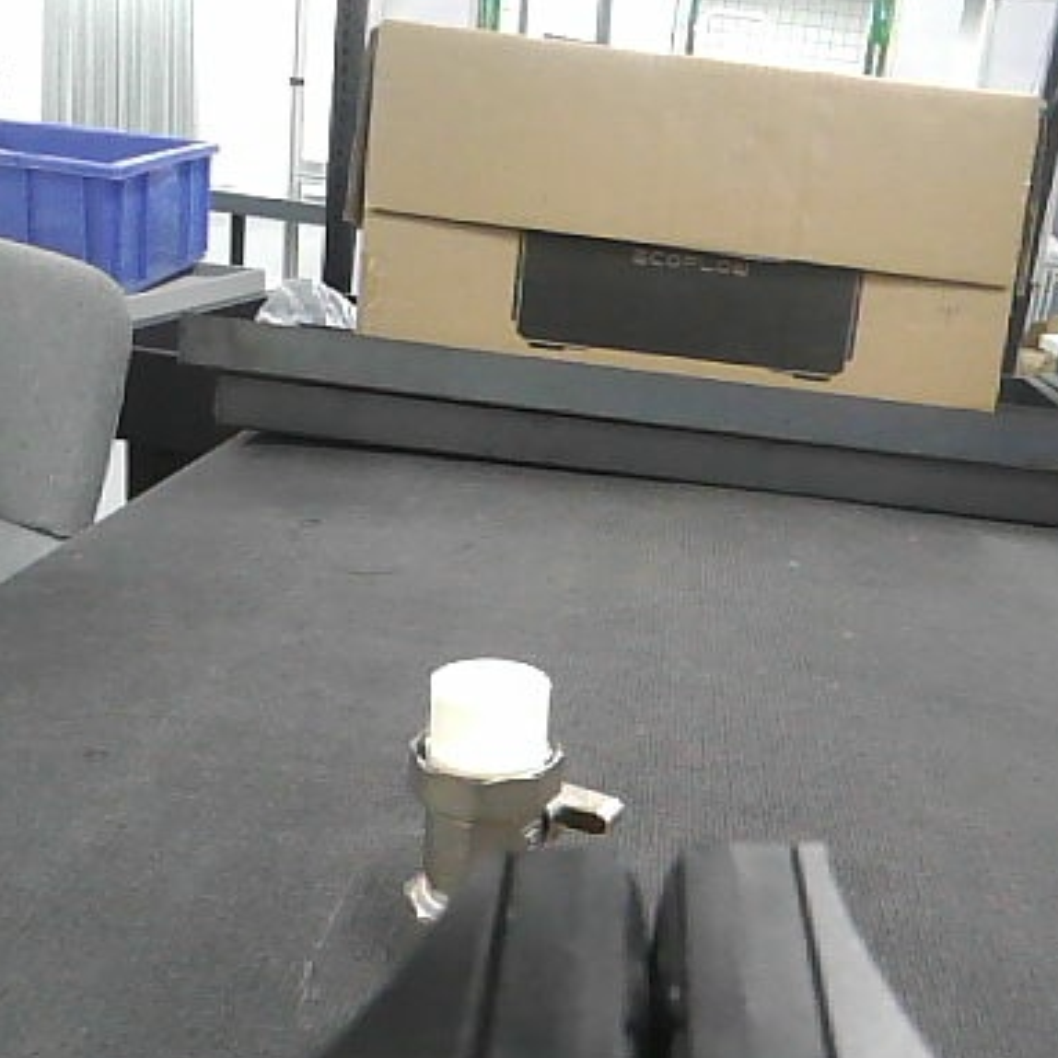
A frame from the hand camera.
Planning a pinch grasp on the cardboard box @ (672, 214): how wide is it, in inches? 7.9
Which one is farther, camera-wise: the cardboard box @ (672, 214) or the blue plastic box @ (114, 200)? blue plastic box
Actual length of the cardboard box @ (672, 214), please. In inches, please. 17.3
